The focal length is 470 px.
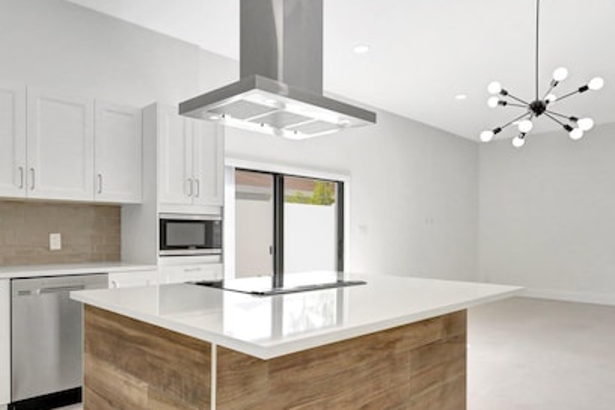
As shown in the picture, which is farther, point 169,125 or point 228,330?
point 169,125

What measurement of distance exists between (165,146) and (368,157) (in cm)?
367

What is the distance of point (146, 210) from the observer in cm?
359

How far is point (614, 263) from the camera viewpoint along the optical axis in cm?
800

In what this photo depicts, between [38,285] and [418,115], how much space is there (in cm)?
592

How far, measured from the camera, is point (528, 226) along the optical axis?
8.85 m

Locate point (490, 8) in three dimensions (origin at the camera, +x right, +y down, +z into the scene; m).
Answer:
(1.42, -1.53, 3.99)

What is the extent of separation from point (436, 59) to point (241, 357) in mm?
4394

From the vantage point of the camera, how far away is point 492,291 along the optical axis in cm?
221

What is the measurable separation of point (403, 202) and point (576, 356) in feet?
10.8

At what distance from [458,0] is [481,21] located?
1.63 ft

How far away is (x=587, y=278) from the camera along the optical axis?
27.0 ft

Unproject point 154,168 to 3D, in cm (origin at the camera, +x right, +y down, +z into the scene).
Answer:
(-117, -28, 353)

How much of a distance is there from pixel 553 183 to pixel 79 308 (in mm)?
8100

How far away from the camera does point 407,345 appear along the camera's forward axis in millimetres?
2171

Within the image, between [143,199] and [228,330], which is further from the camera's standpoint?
[143,199]

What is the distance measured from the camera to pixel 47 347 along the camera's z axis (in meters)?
2.84

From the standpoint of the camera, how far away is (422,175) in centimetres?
779

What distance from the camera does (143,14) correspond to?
148 inches

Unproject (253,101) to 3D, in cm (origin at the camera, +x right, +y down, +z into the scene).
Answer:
(-24, -44, 208)

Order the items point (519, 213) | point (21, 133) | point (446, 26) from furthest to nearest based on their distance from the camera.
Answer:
point (519, 213) → point (446, 26) → point (21, 133)

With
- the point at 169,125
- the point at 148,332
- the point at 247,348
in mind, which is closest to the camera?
the point at 247,348

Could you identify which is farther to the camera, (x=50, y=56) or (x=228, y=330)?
(x=50, y=56)
